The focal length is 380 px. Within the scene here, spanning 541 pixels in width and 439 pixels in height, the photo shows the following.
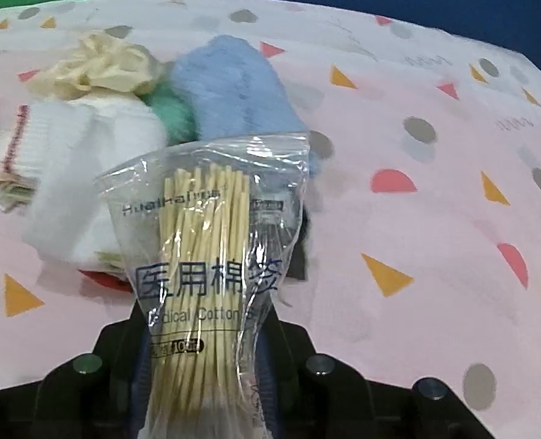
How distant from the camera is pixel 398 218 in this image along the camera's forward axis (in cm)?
24.3

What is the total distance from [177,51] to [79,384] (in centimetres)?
32.5

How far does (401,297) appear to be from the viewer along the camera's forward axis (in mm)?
212

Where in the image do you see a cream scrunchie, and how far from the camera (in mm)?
[99,66], 202 mm

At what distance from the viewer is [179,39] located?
33.5 cm

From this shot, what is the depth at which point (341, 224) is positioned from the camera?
0.773 ft

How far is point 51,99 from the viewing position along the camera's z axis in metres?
0.211

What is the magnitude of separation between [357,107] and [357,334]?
0.620ft

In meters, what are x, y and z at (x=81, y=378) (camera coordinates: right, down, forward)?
(-0.039, 0.035, 0.069)

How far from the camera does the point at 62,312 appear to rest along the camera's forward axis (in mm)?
180

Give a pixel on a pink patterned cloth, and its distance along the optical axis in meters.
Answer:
(453, 228), 0.244 meters

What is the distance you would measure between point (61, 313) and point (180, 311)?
0.125 metres

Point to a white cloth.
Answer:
(85,161)

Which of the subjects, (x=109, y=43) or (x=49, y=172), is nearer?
(x=49, y=172)

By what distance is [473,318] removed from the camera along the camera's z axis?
0.680ft

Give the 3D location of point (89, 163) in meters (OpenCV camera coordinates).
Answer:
(-0.083, -0.026, 0.159)

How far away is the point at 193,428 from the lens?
91mm

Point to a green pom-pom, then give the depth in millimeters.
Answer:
(172,111), 218 millimeters

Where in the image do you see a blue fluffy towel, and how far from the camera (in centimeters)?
[240,93], 20.4 centimeters

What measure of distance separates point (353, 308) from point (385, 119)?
16.9 centimetres

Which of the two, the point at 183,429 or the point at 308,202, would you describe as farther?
the point at 308,202

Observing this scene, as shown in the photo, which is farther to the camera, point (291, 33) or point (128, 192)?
point (291, 33)
